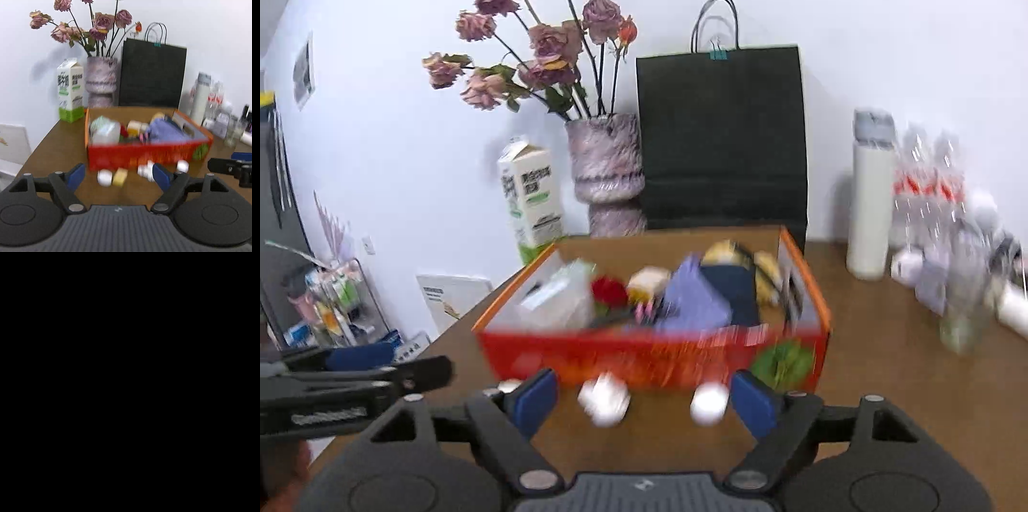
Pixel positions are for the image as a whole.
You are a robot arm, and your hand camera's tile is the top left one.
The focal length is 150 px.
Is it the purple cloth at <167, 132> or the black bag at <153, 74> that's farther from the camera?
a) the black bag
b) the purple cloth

a)

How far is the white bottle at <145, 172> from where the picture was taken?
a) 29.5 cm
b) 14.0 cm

a)

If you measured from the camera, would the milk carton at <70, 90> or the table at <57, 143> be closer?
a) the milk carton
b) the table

b)

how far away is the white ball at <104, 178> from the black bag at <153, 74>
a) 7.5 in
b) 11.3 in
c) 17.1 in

c)

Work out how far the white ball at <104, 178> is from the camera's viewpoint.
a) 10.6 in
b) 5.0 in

a)

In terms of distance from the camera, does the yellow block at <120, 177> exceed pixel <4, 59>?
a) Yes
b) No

b)

